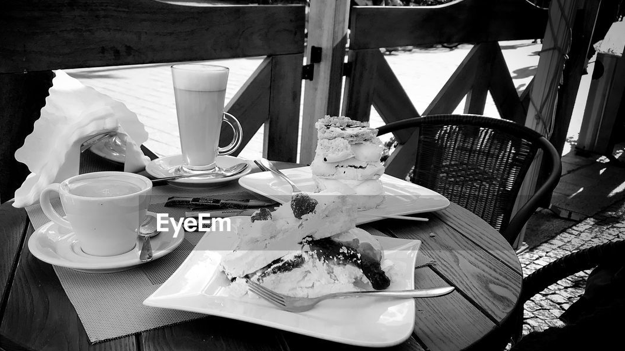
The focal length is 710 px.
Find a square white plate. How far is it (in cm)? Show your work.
Pixel: (316, 321)
Edge pixels: (162, 285), (413, 310)
Span in the image = √((413 − 162)² + (310 − 285)²) = 252 px
Actual span ≈ 23.2 cm
Distance = focal length × actual span / span in the image = 710 × 23.2 / 252 = 65.4 cm
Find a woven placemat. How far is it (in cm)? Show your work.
Pixel: (135, 285)
Edge pixels: (74, 306), (421, 255)
Span in the image = √((421 − 74)² + (306 − 255)²) = 351 px
Actual span ≈ 34.7 cm
Distance = focal length × actual span / span in the image = 710 × 34.7 / 351 = 70.2 cm
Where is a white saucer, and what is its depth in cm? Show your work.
Pixel: (76, 258)
Edge pixels: (27, 245), (178, 245)
Span in the image = 178 − 27 = 151 px
Actual span ≈ 16.2 cm
Distance = focal length × actual span / span in the image = 710 × 16.2 / 151 = 76.2 cm
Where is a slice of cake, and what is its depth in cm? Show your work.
Pixel: (307, 250)
Edge pixels: (227, 254), (382, 253)
Span in the image = √((382 − 227)² + (254 − 253)²) = 155 px
Actual span ≈ 15.3 cm
Distance = focal length × actual span / span in the image = 710 × 15.3 / 155 = 70.1 cm
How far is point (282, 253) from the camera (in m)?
0.700
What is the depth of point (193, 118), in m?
1.028
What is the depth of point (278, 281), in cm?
67.8
